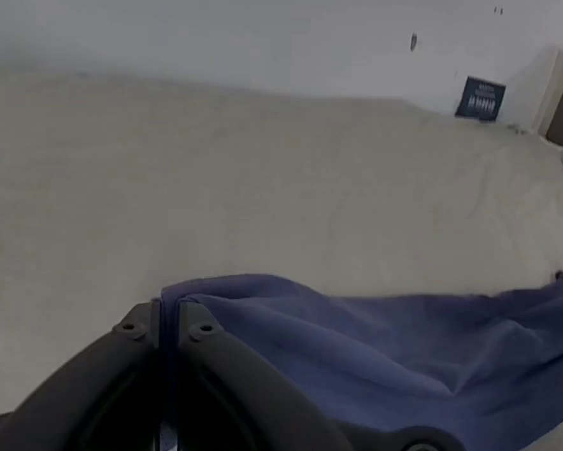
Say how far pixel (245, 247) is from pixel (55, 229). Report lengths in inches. 9.4 inches
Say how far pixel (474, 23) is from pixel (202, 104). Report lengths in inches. 31.9 inches
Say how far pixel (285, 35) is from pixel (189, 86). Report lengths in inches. 10.9 inches
